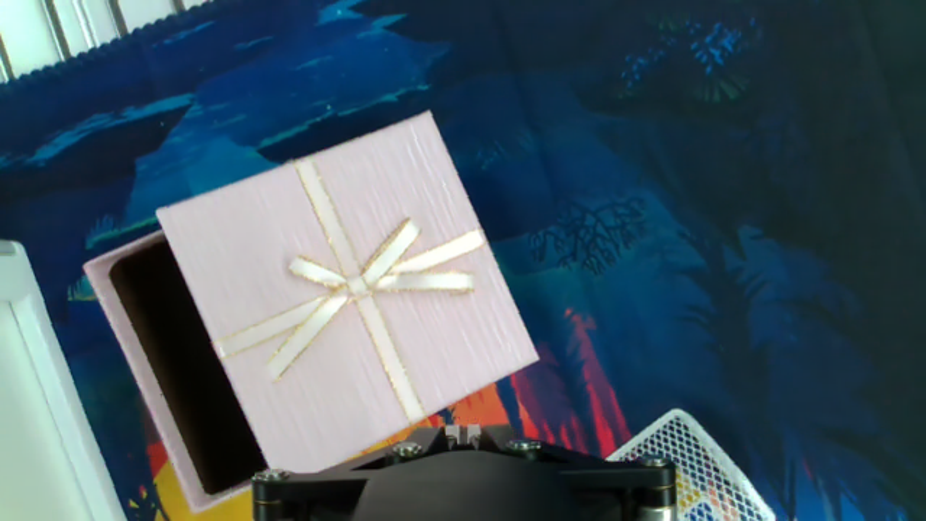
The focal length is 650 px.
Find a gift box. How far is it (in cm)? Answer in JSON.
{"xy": [152, 342], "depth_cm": 36.6}
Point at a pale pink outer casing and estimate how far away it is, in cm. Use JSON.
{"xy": [346, 282], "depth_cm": 33.6}
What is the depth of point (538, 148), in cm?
41.3
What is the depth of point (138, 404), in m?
0.423
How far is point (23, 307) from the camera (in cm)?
40.9
